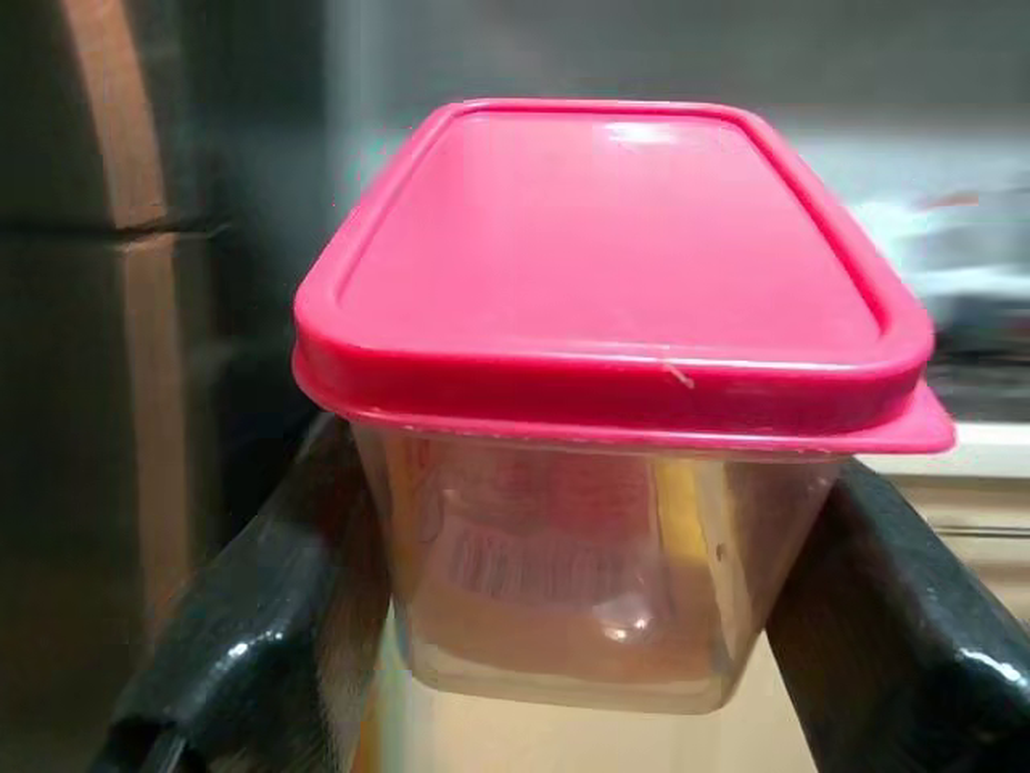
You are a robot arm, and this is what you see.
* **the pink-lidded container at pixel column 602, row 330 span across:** 6.7 cm
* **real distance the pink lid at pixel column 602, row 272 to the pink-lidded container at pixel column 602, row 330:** 1.2 cm
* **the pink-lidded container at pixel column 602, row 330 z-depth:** 5.9 cm
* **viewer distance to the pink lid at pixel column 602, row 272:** 6.9 cm
